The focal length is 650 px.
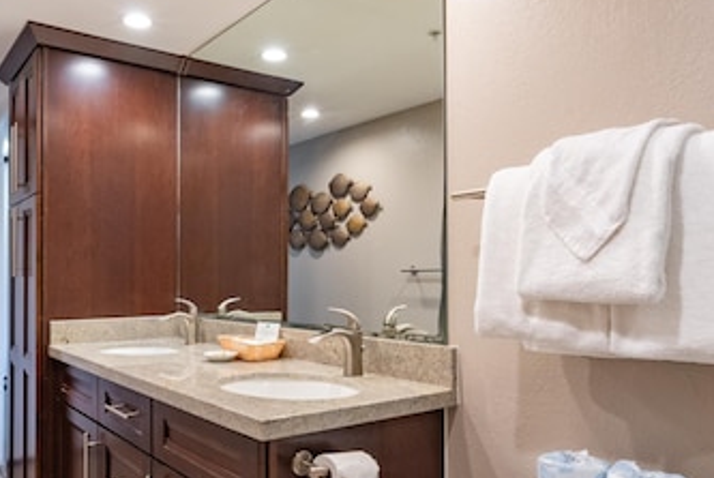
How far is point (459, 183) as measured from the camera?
166 centimetres

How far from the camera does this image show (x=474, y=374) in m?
1.58

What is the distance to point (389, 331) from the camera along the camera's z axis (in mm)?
1851

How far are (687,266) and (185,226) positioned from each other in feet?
7.02

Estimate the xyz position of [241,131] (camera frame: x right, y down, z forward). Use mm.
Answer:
(-480, -434, 2612)

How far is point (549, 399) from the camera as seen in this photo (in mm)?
1429

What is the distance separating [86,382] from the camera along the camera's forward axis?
2148 millimetres

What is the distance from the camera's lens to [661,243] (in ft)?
3.56

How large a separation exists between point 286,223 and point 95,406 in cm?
91

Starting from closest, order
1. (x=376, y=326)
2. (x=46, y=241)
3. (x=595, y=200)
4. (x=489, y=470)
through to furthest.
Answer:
(x=595, y=200) < (x=489, y=470) < (x=376, y=326) < (x=46, y=241)

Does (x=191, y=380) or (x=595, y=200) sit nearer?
(x=595, y=200)

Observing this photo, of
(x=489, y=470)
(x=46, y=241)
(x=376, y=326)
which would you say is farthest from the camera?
(x=46, y=241)

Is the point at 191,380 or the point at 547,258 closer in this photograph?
the point at 547,258

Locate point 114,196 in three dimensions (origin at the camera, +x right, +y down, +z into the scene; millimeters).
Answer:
(-1042, -183, 2671)

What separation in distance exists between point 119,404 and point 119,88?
1456 millimetres

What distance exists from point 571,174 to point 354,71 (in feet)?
3.54

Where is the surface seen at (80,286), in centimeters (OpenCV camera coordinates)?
(-115, 20, 257)

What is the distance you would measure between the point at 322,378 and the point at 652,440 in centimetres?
84

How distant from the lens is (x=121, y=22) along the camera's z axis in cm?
247

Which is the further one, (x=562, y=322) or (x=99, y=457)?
(x=99, y=457)

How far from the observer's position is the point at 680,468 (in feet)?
4.08

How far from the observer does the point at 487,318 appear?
1332mm

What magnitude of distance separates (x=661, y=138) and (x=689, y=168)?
64mm
